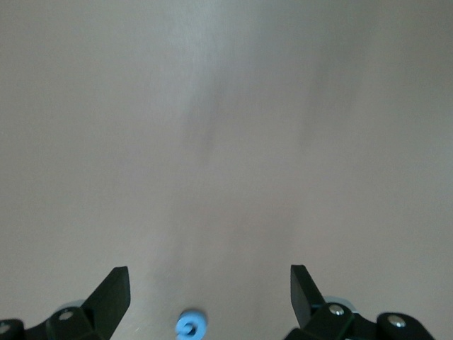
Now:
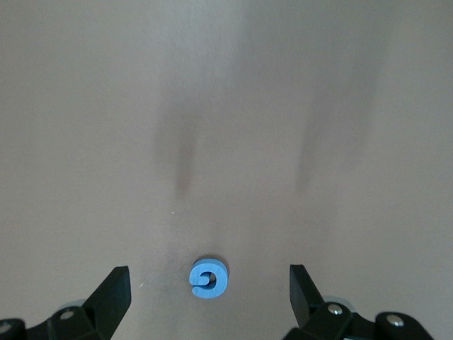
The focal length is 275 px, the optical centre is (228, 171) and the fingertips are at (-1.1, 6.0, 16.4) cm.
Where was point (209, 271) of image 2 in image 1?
[192, 322]
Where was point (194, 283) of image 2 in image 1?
[178, 332]
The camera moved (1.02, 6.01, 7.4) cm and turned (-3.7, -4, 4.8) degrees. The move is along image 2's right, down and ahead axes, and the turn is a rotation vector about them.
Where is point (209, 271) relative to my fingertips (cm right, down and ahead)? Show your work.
In image 1: (192, 322)
Lens distortion: small
Without the rotation = (192, 322) rotated by (3.7, 4, -4.8) degrees = (224, 301)
Shift in y = 301 - 271 = 30 px
Pixels from centre = 301 - 171 = 130 px
Depth = (focal length · move down - pixels from centre · move ahead) / shift = (275 · 6.01 - 130 · 7.4) / 30 = (1652.75 - 962) / 30 = 690.75 / 30 = 23.0 cm
Right of the camera = (x - centre x) · depth / focal length = (209 - 228) · 23.0 / 275 = -1.6 cm
Down from the camera = (y - centre y) · depth / focal length = (271 - 171) · 23.0 / 275 = 8.4 cm
Offset = (right, down, depth) - fingertips = (-1.6, 8.4, 23.0) - (-1.1, 6.0, 16.4) = (-0.5, 2.4, 6.6) cm
Is that point where the fingertips would close? no
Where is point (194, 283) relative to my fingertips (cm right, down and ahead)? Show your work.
In image 1: (178, 332)
Lens distortion: small, but there's too little parallax to triangulate reliably
Depth ≈ 22.3 cm
Right of the camera = (x - centre x) · depth / focal length = (194 - 228) · 22.3 / 275 = -2.8 cm
Down from the camera = (y - centre y) · depth / focal length = (283 - 171) · 22.3 / 275 = 9.1 cm
Offset = (right, down, depth) - fingertips = (-2.8, 9.1, 22.3) - (-1.1, 6.0, 16.4) = (-1.7, 3.1, 5.9) cm
Is that point where the fingertips would close? no
